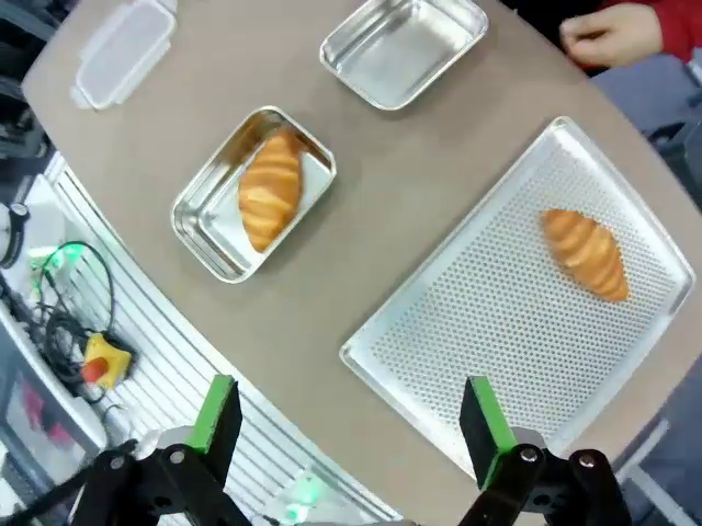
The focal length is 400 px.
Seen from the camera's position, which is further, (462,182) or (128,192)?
(128,192)

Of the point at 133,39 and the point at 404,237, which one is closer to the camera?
the point at 404,237

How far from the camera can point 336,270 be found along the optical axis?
0.468m

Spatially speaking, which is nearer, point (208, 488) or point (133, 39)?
point (208, 488)

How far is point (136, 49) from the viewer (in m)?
0.489

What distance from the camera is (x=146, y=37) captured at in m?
0.486

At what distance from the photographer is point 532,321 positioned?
44.3 centimetres

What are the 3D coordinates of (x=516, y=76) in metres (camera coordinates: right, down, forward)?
(0.207, -0.246, 0.433)

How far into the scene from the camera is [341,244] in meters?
0.466

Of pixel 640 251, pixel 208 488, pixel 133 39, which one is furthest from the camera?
pixel 133 39

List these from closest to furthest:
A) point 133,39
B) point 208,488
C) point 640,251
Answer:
point 208,488 < point 640,251 < point 133,39

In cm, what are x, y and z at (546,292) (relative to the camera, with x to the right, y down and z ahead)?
(23.3, 2.5, 44.0)

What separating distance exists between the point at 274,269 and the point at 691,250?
1.878 ft

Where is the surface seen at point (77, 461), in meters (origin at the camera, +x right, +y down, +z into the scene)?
(-0.567, 0.394, 0.615)

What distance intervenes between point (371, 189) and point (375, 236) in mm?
56

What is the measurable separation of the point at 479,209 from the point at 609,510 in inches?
16.10

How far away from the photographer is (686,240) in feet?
1.356

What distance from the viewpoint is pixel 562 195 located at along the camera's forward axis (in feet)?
1.423

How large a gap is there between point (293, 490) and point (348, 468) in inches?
8.34

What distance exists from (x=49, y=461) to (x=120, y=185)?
65.6 centimetres

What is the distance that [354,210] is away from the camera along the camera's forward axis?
0.463m

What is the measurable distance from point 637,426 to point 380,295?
0.418 meters

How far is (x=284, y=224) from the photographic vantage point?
444mm
